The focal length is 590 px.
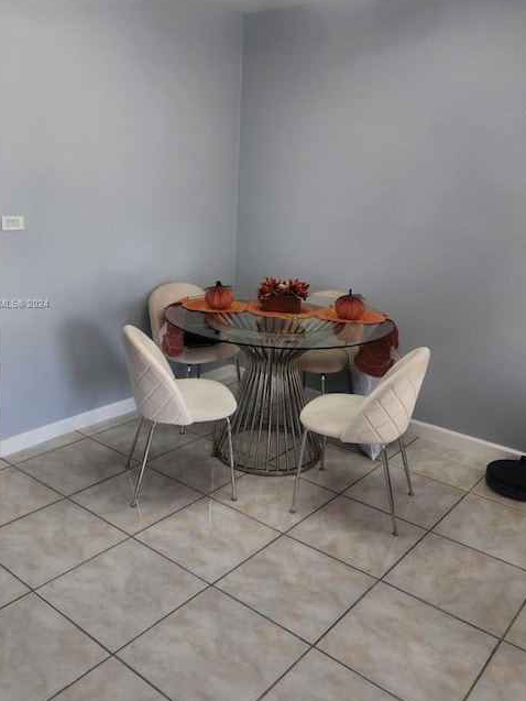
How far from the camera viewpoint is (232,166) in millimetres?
3842

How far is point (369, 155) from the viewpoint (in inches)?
128

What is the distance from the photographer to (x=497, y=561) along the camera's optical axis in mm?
2359

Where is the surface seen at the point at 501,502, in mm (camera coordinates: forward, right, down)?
(2778, 1084, 685)

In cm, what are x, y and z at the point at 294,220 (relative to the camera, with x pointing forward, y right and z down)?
(366, 20, -81)

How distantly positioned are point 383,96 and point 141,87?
133 cm

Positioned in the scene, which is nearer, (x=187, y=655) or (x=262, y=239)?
(x=187, y=655)

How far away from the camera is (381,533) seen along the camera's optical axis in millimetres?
2505

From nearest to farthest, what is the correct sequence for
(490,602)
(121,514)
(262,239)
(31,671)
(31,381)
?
(31,671) → (490,602) → (121,514) → (31,381) → (262,239)

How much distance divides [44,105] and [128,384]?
1.61 m

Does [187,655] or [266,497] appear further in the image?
[266,497]

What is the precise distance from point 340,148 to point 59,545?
2495mm

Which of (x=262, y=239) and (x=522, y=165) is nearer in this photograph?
(x=522, y=165)

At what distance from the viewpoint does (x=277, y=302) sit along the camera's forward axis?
9.45 ft

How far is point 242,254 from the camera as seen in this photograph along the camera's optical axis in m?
3.99

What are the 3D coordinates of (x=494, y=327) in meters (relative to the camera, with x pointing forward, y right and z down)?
(3.01, 1.17, -0.12)

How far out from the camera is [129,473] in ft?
9.50

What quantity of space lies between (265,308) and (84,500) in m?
1.20

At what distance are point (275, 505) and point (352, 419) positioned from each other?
573mm

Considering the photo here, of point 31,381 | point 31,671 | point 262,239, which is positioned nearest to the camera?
point 31,671

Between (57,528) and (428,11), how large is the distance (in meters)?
2.97

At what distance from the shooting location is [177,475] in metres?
2.91

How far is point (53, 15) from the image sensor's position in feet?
8.82
